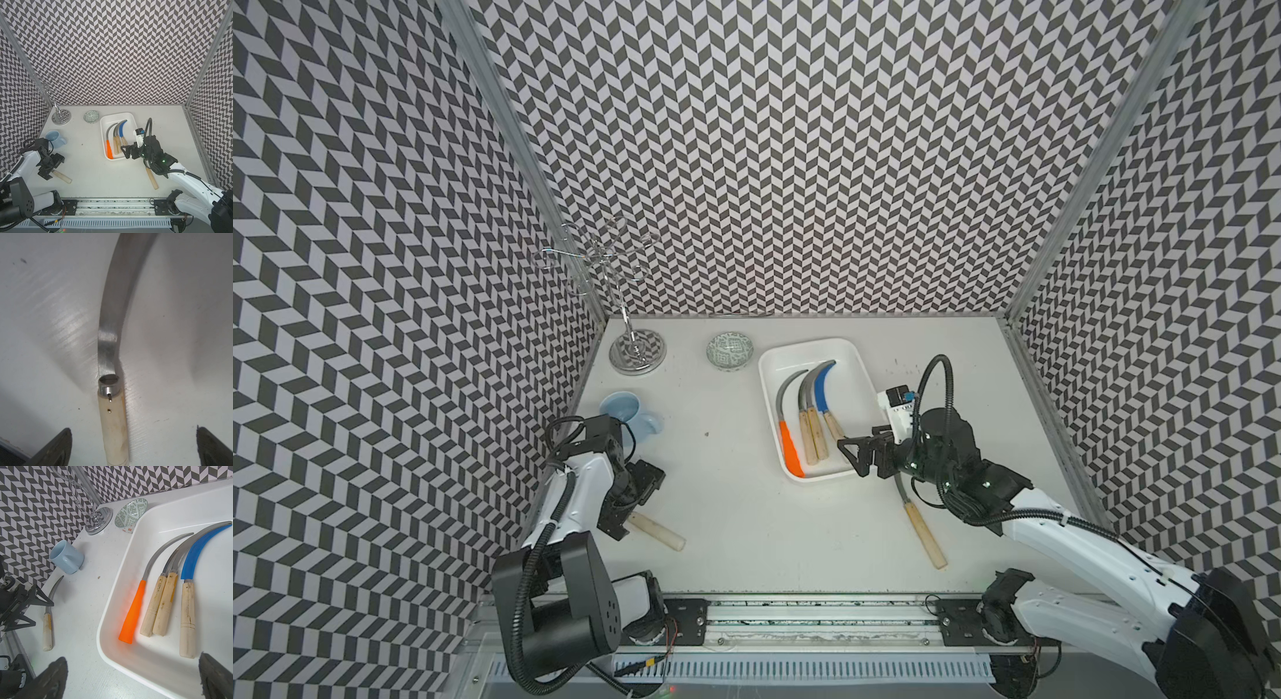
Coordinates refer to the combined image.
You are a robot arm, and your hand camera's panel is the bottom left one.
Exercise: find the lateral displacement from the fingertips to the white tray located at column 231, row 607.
It's 180 mm to the right.
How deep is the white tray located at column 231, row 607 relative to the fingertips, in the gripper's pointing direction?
About 121 mm.
